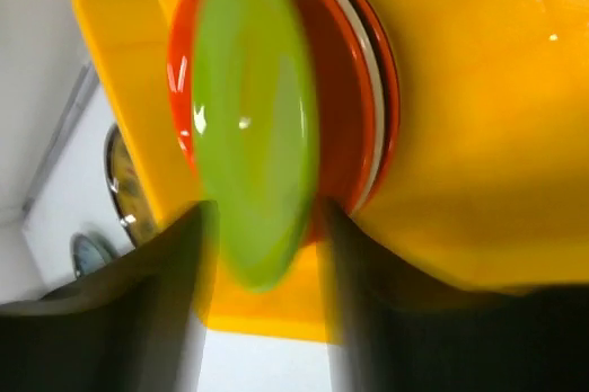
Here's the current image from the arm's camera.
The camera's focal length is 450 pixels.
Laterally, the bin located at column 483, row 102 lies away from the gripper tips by 3.6 inches right.
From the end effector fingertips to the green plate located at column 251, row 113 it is 1.8 inches.
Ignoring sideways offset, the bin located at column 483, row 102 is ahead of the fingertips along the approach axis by 2.1 inches.
